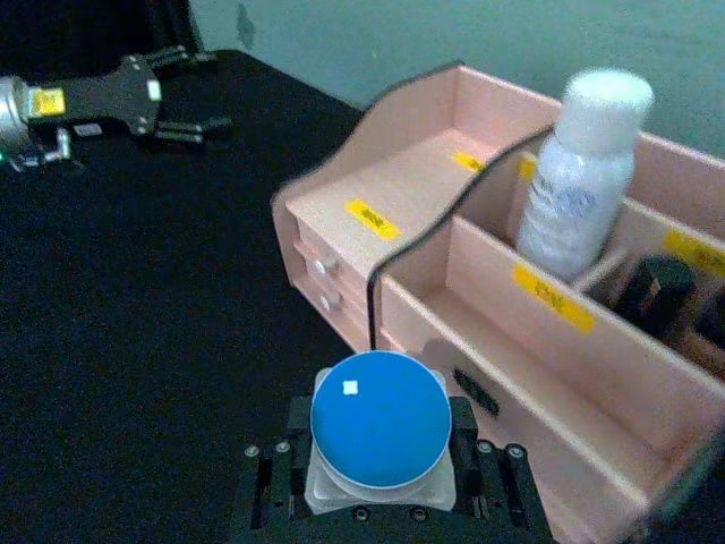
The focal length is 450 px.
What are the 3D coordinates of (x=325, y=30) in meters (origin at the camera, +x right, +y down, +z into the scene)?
(-0.047, -0.329, 0.602)

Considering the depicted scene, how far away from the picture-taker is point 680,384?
0.194 m

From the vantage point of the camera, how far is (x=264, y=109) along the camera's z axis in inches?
25.22

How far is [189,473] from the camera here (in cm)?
27.7

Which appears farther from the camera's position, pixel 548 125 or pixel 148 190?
pixel 148 190

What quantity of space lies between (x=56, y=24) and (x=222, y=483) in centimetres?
91.1

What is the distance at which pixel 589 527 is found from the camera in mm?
201

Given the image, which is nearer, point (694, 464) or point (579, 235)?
point (694, 464)

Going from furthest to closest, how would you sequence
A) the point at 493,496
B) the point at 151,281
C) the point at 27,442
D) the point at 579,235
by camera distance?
the point at 151,281
the point at 27,442
the point at 579,235
the point at 493,496

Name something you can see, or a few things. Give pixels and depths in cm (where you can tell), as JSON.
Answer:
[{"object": "box", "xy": [381, 188], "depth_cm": 33.4}, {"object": "jar", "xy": [381, 417]}]

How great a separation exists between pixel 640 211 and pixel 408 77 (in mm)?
363

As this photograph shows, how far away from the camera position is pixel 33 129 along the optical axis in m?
0.337

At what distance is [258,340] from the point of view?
13.62 inches

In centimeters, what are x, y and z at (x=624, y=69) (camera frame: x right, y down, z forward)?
(20.3, -15.5, 33.8)

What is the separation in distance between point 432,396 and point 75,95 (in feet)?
1.202

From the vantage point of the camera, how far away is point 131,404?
1.027 feet

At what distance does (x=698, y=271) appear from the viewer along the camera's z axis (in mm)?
222

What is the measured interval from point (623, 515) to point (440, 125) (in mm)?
306
